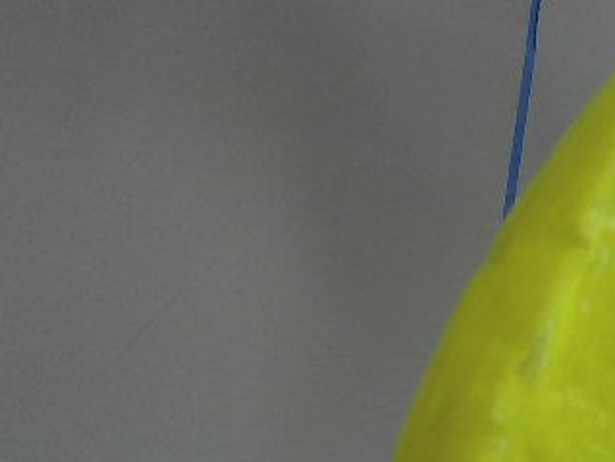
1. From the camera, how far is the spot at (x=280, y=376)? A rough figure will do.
43 centimeters
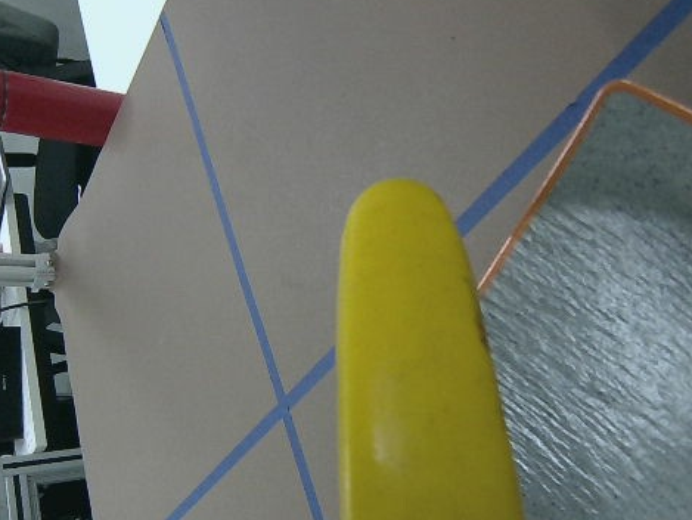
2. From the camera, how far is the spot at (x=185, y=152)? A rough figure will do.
59 centimeters
